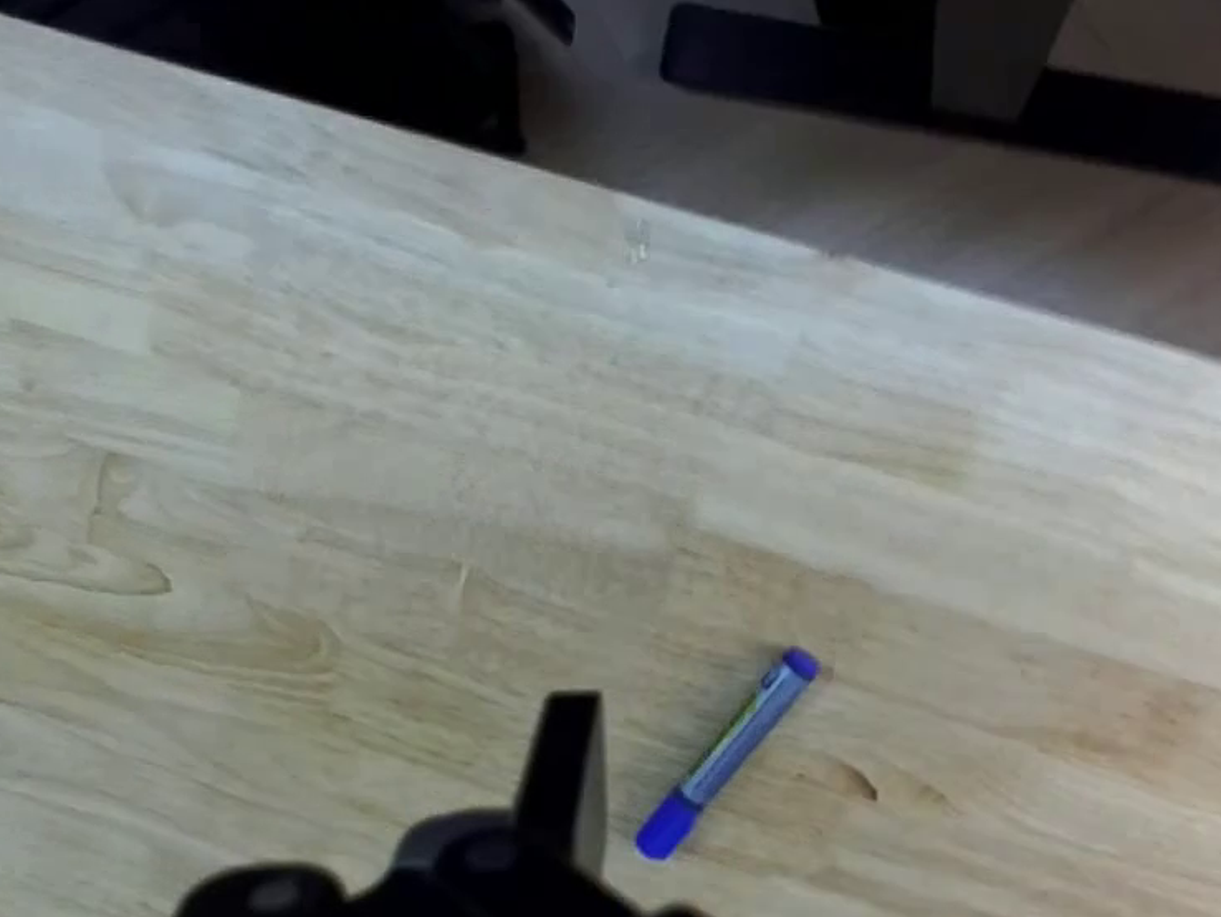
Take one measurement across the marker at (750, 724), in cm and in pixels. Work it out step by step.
Real span ≈ 12.9 cm
Endpoints: (644, 855), (808, 654)
Apparent span = √((808 - 644)² + (855 - 654)²) = 259 px
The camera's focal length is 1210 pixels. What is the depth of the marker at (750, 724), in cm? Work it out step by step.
Depth = focal length · real span / apparent span = 1210 · 12.9 / 259 = 60.3 cm
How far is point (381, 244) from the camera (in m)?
0.570
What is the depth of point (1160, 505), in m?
0.538
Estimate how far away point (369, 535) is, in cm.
59.9
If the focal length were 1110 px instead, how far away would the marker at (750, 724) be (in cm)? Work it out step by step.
Depth = focal length · real span / apparent span = 1110 · 12.9 / 259 = 55.3 cm
